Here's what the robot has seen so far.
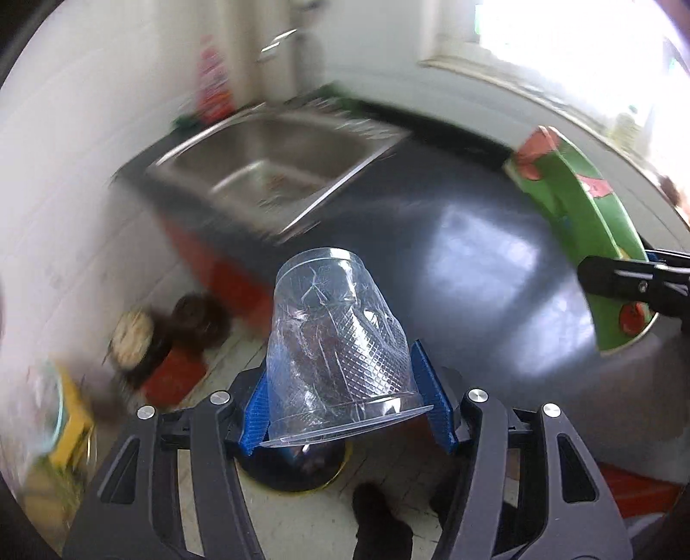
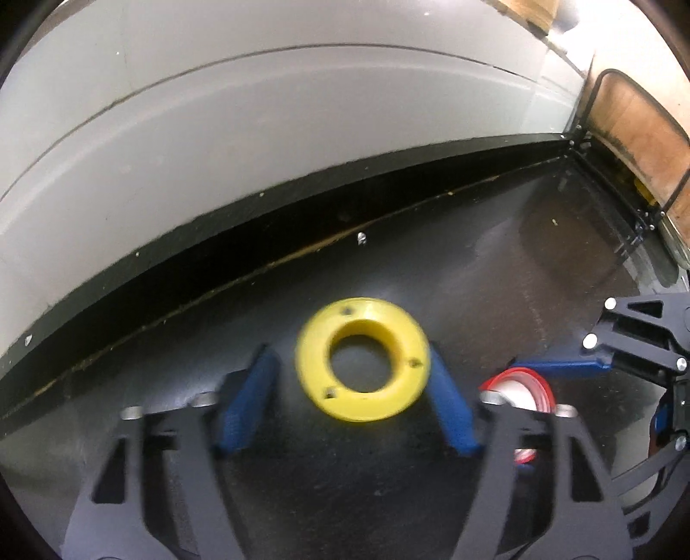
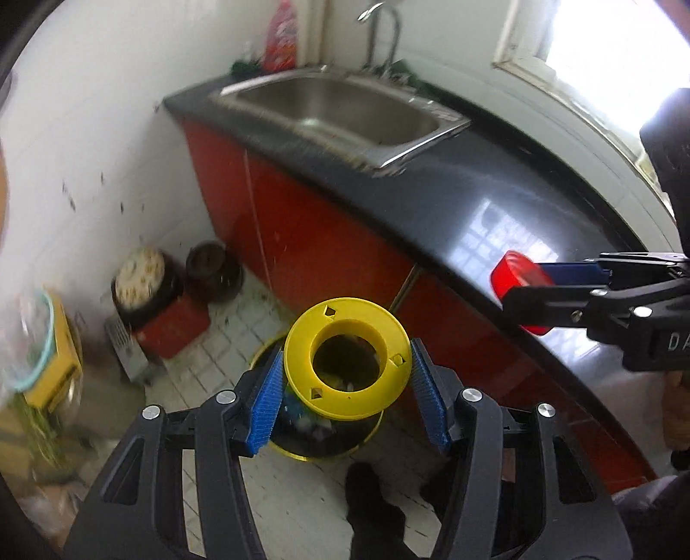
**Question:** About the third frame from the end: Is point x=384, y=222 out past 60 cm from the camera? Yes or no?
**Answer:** No.

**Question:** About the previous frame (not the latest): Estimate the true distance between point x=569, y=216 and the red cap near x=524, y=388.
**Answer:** The straight-line distance between point x=569, y=216 and the red cap near x=524, y=388 is 22.0 cm.

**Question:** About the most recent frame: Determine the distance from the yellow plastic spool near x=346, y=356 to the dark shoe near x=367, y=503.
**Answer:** A straight line from the yellow plastic spool near x=346, y=356 to the dark shoe near x=367, y=503 would be 49.3 cm long.

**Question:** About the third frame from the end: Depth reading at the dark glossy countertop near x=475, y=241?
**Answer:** The distance between the camera and the dark glossy countertop near x=475, y=241 comes out to 32.5 cm.

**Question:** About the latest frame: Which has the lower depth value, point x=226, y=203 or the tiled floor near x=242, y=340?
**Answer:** From the camera's viewpoint, the closer of point x=226, y=203 and the tiled floor near x=242, y=340 is point x=226, y=203.

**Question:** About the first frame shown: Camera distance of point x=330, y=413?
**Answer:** Measured from the camera, point x=330, y=413 is 8.2 cm away.

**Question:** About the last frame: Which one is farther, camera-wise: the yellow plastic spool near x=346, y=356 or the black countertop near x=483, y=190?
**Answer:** In terms of distance to the camera, between the yellow plastic spool near x=346, y=356 and the black countertop near x=483, y=190 the larger belongs to the yellow plastic spool.

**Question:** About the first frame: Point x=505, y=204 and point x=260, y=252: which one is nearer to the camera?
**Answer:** Between point x=505, y=204 and point x=260, y=252, the lens is nearest to point x=260, y=252.

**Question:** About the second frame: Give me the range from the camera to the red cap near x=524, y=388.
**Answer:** The scene depth at the red cap near x=524, y=388 is 9.9 cm.

